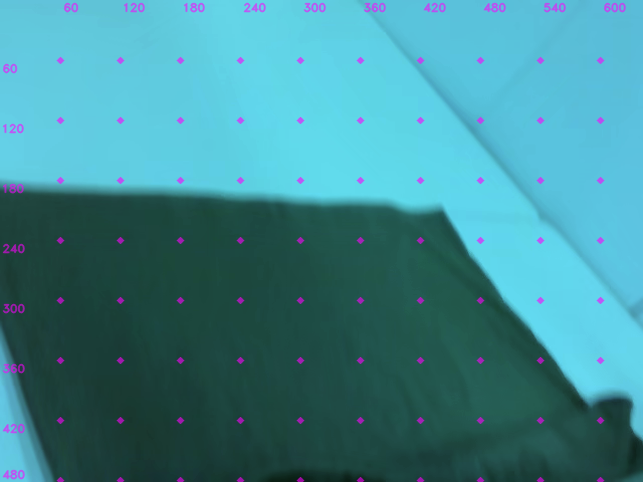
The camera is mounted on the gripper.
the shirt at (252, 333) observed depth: 40.0 cm
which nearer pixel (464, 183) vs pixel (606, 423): Pixel (606, 423)
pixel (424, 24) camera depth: 106.1 cm
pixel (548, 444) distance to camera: 50.5 cm
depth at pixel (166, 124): 51.0 cm
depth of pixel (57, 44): 49.9 cm
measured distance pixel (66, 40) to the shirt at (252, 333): 30.1 cm
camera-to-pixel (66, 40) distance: 51.0 cm
